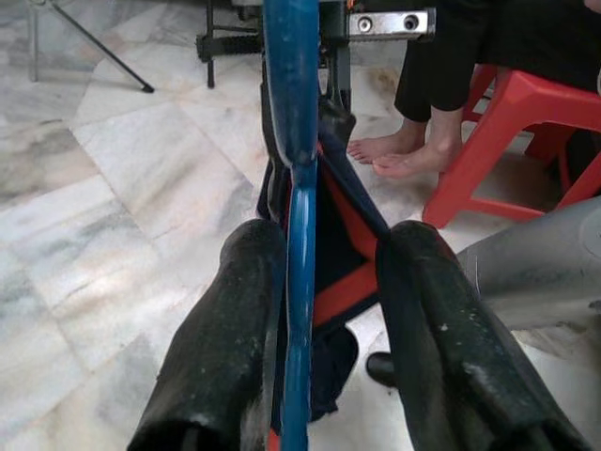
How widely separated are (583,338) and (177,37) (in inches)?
61.40

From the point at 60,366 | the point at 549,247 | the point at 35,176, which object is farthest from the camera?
the point at 35,176

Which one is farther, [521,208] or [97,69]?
[97,69]

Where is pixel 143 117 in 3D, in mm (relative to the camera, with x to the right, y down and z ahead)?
(-494, -350, 1167)

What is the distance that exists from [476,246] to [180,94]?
1128mm

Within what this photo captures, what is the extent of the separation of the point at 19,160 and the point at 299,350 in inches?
49.79

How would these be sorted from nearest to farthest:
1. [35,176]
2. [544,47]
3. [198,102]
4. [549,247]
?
[549,247] < [544,47] < [35,176] < [198,102]

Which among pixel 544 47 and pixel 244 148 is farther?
pixel 244 148

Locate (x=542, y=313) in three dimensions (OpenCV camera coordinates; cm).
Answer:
(21.0, 7.2, 32.7)

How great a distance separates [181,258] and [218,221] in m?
0.139

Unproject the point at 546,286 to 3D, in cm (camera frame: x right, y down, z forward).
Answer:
(20.1, 4.6, 30.8)

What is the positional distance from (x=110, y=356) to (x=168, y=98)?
0.813m

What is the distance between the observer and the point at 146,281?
902mm

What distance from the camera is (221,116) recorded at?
1.195 meters

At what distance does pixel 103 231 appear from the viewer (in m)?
0.962

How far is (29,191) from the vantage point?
1.012m

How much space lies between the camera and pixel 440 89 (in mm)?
771

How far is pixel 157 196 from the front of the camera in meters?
1.023

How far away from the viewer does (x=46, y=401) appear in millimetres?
764

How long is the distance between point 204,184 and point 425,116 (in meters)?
0.615

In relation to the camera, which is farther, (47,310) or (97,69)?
(97,69)

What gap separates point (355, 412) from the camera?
75.5 centimetres

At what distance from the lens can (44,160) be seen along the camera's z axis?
3.498 ft
